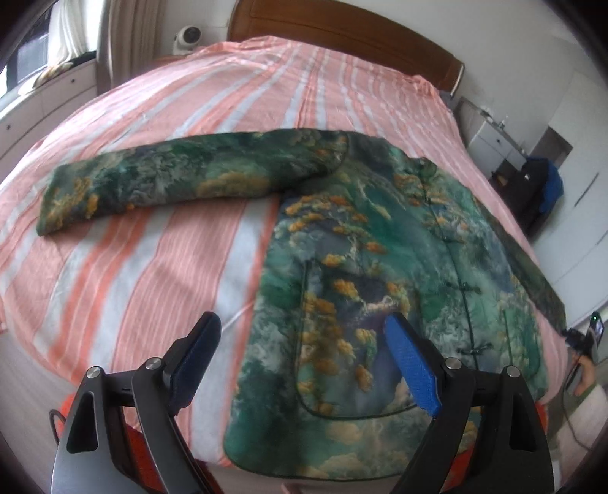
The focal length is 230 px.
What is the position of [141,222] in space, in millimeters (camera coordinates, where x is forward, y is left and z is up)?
(230, 190, 36)

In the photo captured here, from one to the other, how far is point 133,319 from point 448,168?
870mm

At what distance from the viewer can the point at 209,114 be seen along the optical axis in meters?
0.40

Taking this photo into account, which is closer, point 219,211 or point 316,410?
point 316,410

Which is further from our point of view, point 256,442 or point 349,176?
point 349,176

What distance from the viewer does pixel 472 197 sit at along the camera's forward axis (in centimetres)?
46.9

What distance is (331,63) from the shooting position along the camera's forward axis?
1.04 m

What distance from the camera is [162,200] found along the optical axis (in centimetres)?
22.5

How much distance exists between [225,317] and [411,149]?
2.267 ft

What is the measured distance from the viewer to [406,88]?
1.25 m

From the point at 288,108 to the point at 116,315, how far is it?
0.58 metres

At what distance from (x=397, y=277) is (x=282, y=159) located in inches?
8.17

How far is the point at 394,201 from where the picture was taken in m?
0.35

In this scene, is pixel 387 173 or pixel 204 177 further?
pixel 387 173

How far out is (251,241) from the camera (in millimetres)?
254

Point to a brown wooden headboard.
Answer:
(342, 34)

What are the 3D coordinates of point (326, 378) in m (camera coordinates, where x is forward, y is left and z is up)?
(0.169, -0.020, -0.101)

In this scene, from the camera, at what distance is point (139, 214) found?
233 mm
